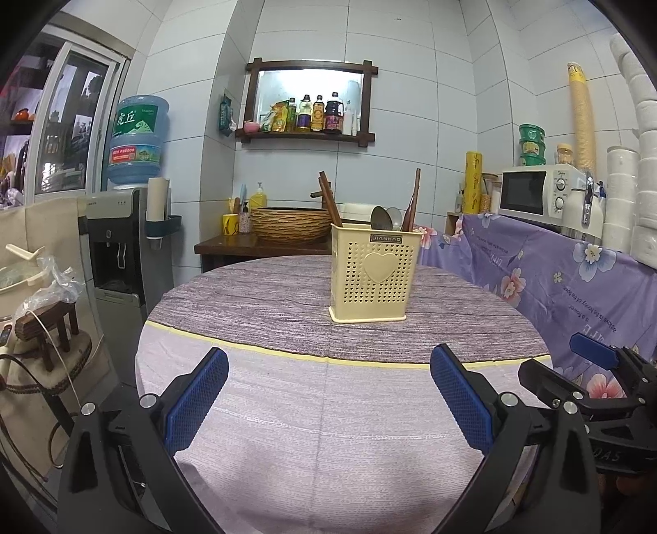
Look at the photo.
Say the depth of pixel (x=464, y=150). Tell me briefly.
Answer:
Depth: 126.4 cm.
Say the depth of pixel (x=260, y=413). Tell me briefly.
Answer:
Depth: 21.1 cm.
Say the depth of pixel (x=232, y=110). Tell me briefly.
Answer:
Depth: 106.7 cm.
Say the depth of pixel (x=533, y=309). Tell me briefly.
Answer:
Depth: 61.1 cm.
Say the depth of pixel (x=246, y=296). Tell me briefly.
Answer:
Depth: 47.7 cm.
Say the depth of pixel (x=535, y=304). Tell me briefly.
Answer:
Depth: 60.7 cm.
How long would a straight line from pixel (x=350, y=377) to pixel (x=535, y=304) be? Tell me briefly.
Answer:
Close to 72.3 cm.
Find the depth of pixel (x=350, y=377). Tell me briefly.
Answer:
27.6 cm.
